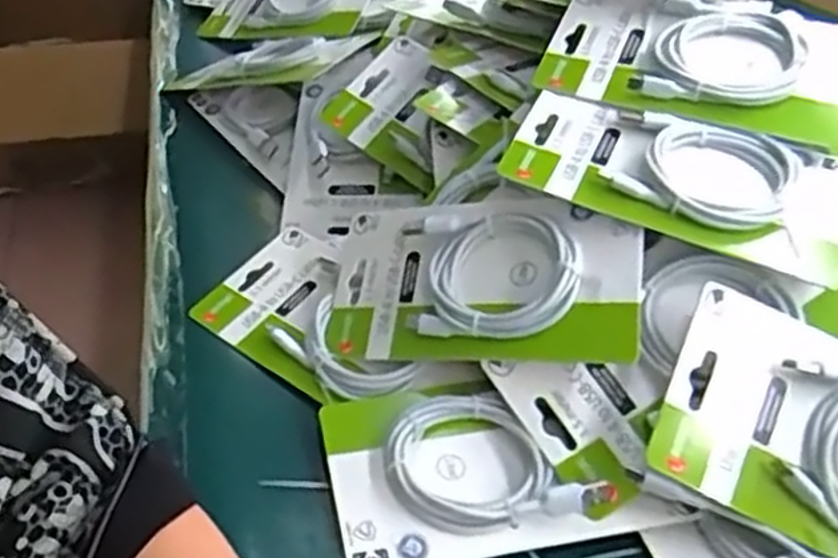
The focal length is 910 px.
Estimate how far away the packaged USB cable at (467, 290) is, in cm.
51.4
